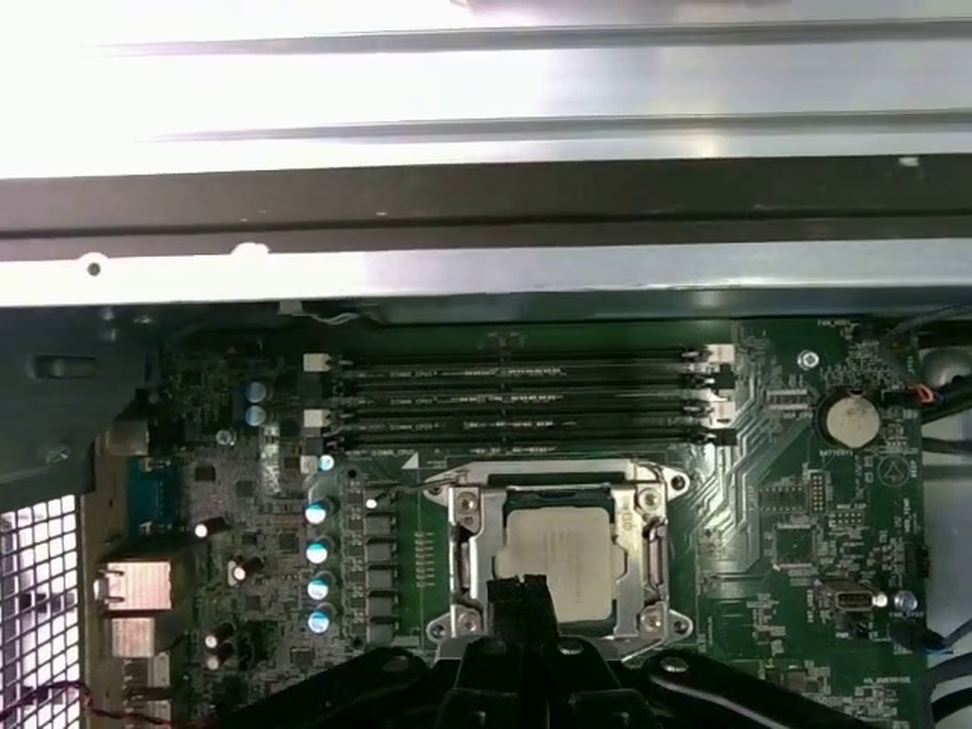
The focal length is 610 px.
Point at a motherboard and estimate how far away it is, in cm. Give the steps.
Location: (706, 482)
Opposite edges: (133, 511), (922, 524)
Size in pixels = √((922 − 133)² + (524 − 511)²) = 789 px
Actual size ≈ 30.3 cm
Distance = focal length × actual size / size in pixels = 610 × 30.3 / 789 = 23.4 cm
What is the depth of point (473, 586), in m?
0.224
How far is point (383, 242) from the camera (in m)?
0.085
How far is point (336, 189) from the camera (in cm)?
8.4
